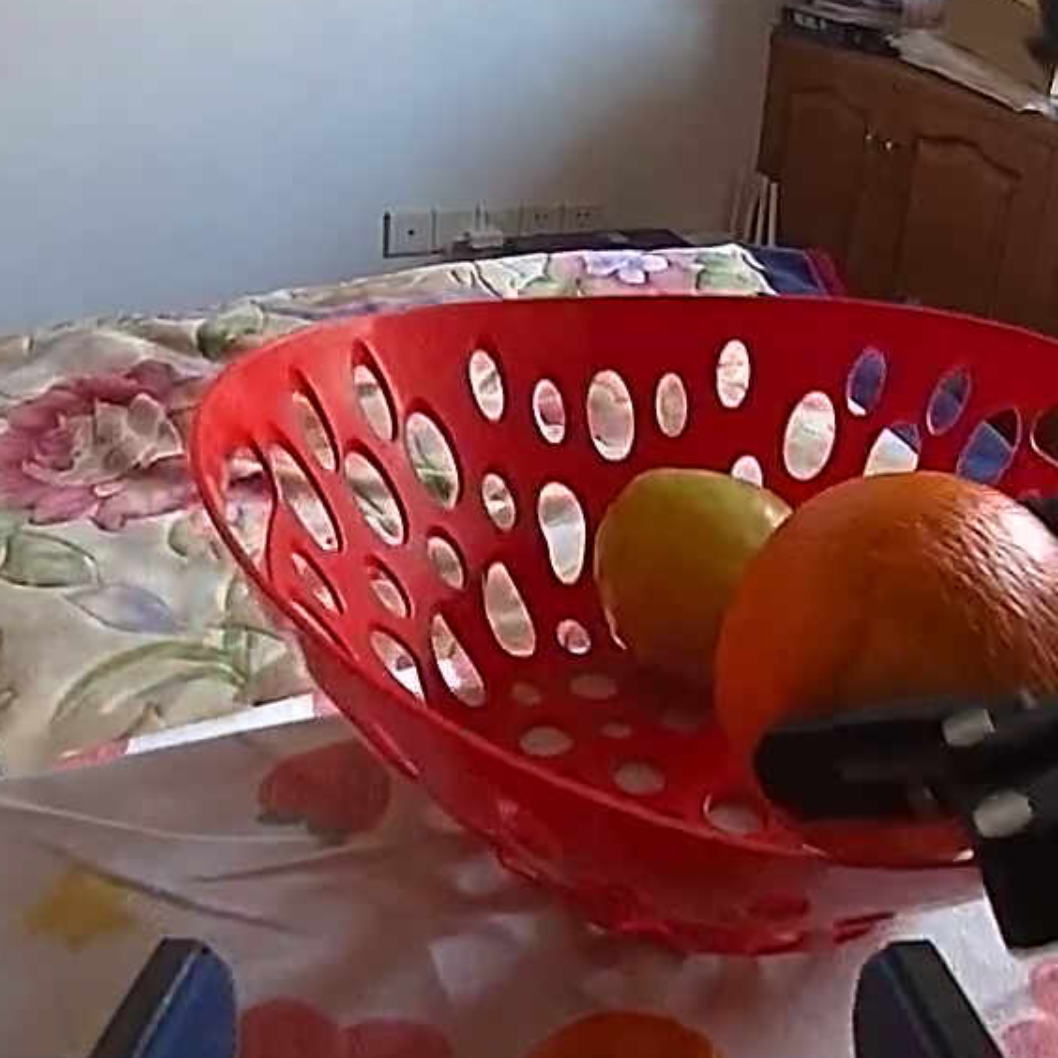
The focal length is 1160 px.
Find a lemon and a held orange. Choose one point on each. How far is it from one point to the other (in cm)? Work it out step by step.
Lemon: pixel (687, 565), depth ~ 29.9 cm
Held orange: pixel (912, 584), depth ~ 18.8 cm
Difference across the image ~ 2.8 cm
Depth difference = 29.9 - 18.8 = 11.1 cm
Total distance = sqrt(difference across the image**2 + depth difference**2) = sqrt(2.8**2 + 11.1**2) = 11.4 cm
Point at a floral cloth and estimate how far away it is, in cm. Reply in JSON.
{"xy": [2, 921], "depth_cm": 24.6}
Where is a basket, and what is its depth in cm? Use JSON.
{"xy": [565, 340], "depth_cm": 33.3}
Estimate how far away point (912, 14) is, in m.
1.696
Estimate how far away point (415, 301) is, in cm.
118.8
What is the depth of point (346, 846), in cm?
27.5
